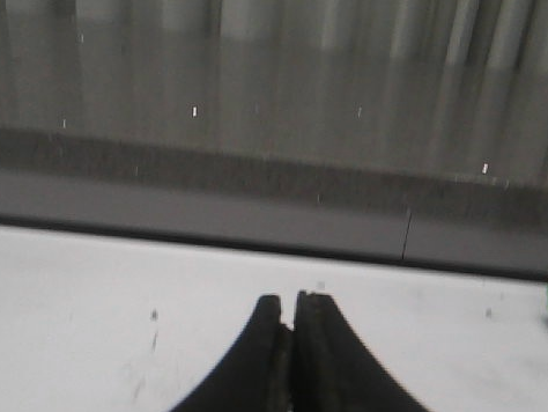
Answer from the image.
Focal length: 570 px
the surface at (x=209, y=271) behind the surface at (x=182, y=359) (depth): 11.2 centimeters
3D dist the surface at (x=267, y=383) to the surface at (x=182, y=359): 32.8 centimeters
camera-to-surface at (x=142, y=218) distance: 54.3 centimeters
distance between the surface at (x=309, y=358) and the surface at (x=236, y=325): 34.9 centimeters
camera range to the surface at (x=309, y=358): 9.5 centimeters
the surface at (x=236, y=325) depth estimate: 43.6 centimeters
